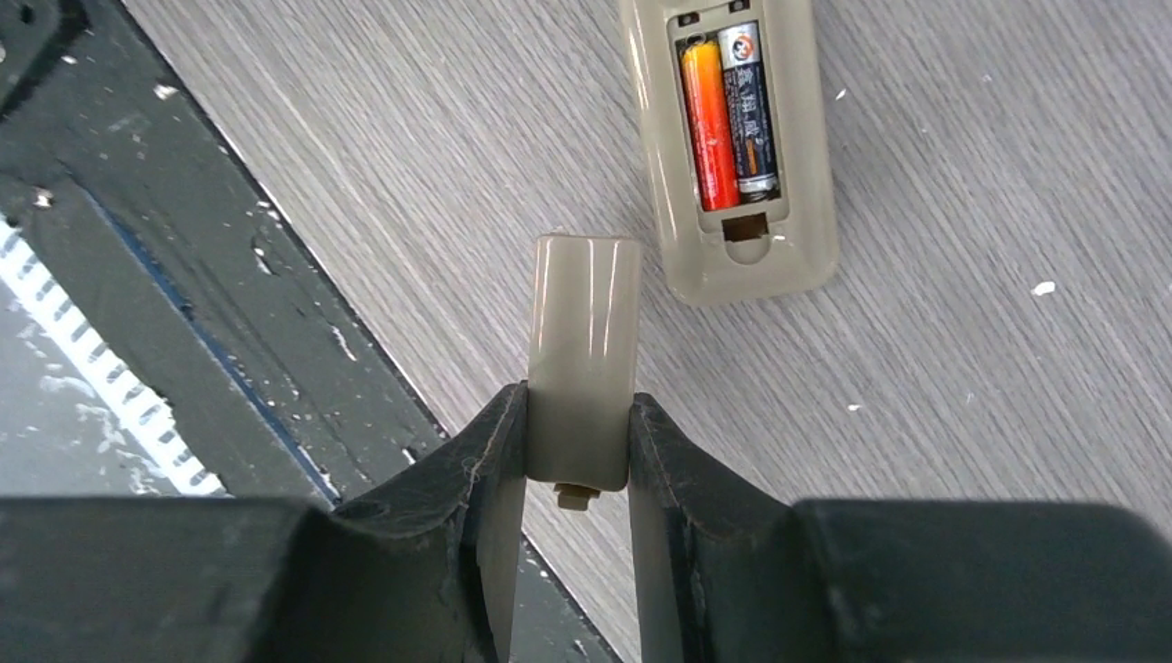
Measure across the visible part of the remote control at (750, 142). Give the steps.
True span ≈ 4.7 cm
Edges: (646, 155), (825, 133)
Apparent span = √((825 - 646)² + (155 - 133)²) = 180 px
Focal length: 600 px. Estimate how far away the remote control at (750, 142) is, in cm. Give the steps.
Depth = focal length · true span / apparent span = 600 · 4.7 / 180 = 15.7 cm
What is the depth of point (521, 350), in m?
0.210
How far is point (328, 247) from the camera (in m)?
0.215
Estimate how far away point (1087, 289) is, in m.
0.167
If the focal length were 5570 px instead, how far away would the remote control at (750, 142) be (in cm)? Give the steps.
Depth = focal length · true span / apparent span = 5570 · 4.7 / 180 = 145.4 cm
